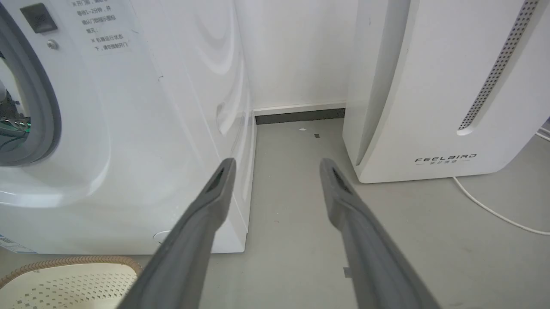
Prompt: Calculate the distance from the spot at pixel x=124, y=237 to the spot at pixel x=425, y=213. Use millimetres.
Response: I'd say 678 millimetres.

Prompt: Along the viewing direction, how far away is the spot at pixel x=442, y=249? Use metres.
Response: Its depth is about 0.451 metres.

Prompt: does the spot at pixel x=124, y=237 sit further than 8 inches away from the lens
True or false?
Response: True.

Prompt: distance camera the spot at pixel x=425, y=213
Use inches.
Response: Depth: 20.4 inches.

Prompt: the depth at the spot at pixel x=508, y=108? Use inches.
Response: The camera is 15.5 inches from the spot at pixel x=508, y=108.

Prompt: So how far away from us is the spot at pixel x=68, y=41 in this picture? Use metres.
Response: Estimated at 0.185 metres.

